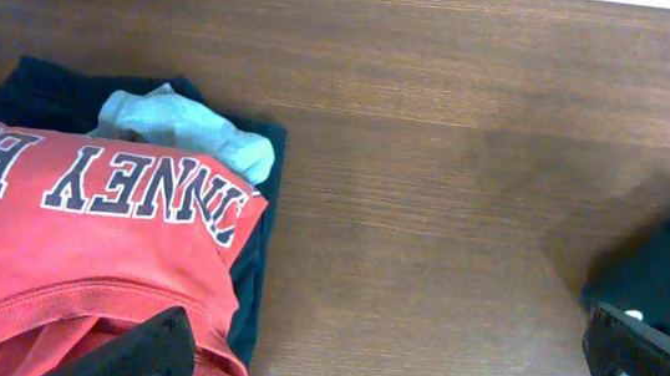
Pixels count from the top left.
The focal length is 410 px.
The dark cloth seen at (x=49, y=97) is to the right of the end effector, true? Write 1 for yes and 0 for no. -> 0
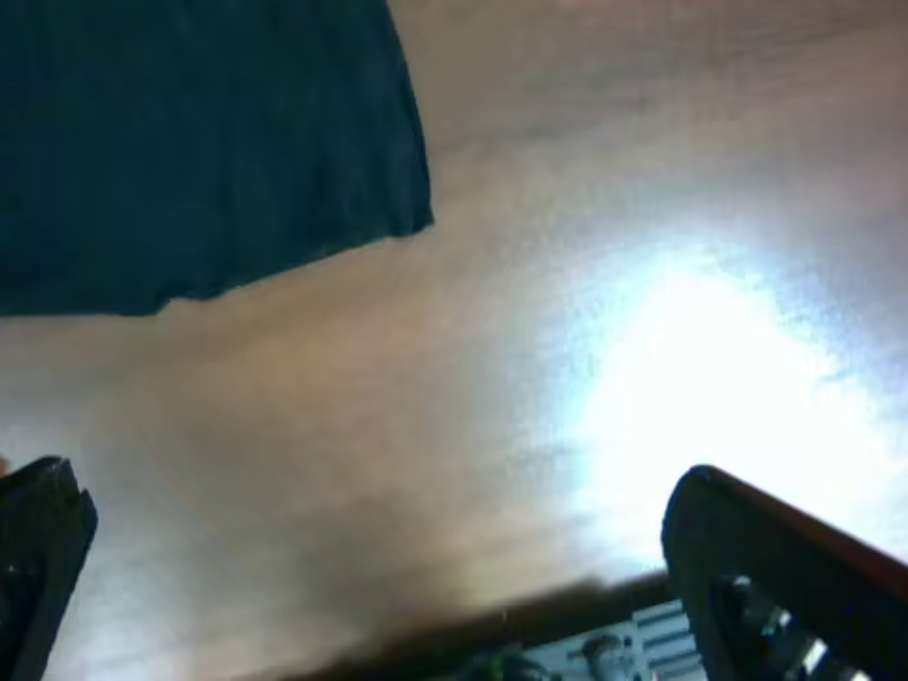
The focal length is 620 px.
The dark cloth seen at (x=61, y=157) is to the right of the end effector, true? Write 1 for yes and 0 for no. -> 0
